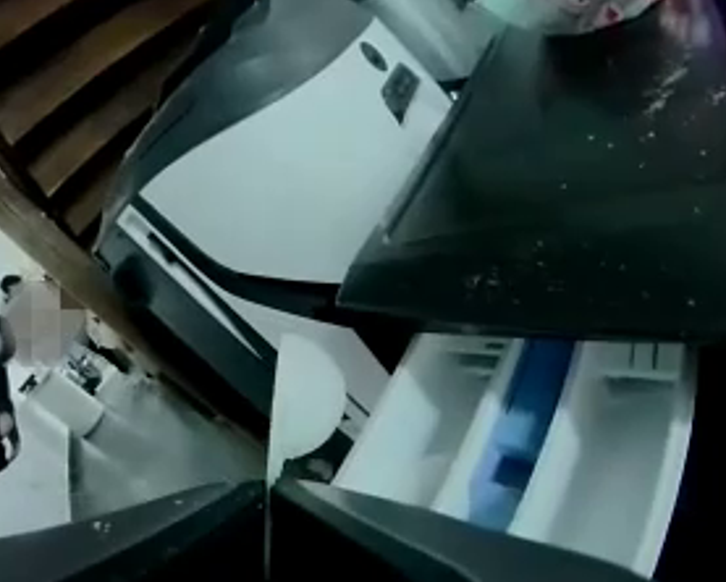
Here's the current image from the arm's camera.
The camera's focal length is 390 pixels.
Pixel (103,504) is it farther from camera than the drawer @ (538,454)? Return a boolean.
true

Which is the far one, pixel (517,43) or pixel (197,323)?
pixel (197,323)

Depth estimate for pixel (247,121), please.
~41.4cm

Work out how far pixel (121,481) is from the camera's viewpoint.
~221.6cm

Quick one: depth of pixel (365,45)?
~53.1cm

